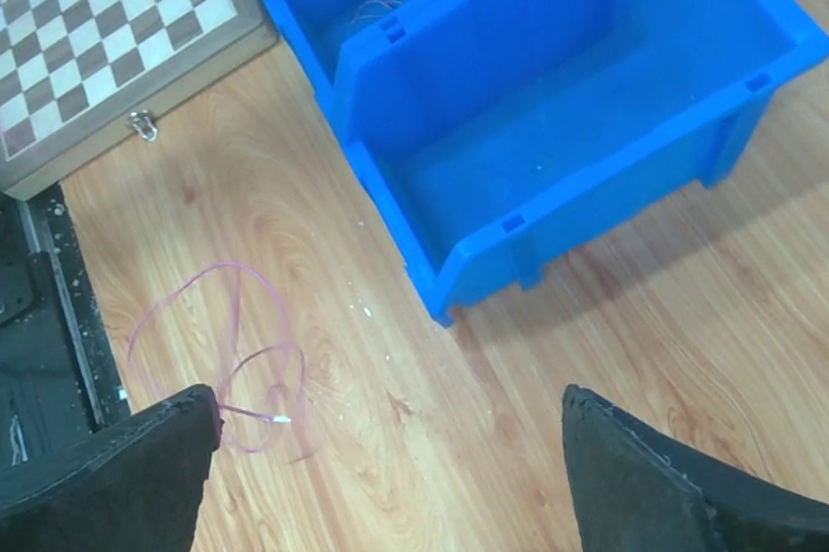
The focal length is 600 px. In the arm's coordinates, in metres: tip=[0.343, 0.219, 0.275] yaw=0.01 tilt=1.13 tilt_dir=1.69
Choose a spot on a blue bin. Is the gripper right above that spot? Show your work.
Blue bin: pixel (525, 114)
Spot straight below the gripper: (493, 449)
Offset right in the image ≈ 0.033 m
Offset up in the image ≈ 0.239 m
Image right, in the arm's axes = (cos(yaw), sin(yaw)) = (cos(0.01), sin(0.01)) = (1.000, 0.010)
Image up, in the arm's axes = (-sin(yaw), cos(yaw)) = (-0.010, 1.000)
Move = offset right × image right + offset up × image up = 0.033 × (1.000, 0.010) + 0.239 × (-0.010, 1.000) = (0.031, 0.239) m
Target = tip + move = (0.343, 0.219) + (0.031, 0.239) = (0.374, 0.458) m
Distance to move = √(0.031² + 0.239²) = 0.241 m
Lined up (within 0.02 m)? 0.241 ≥ 0.02, so no
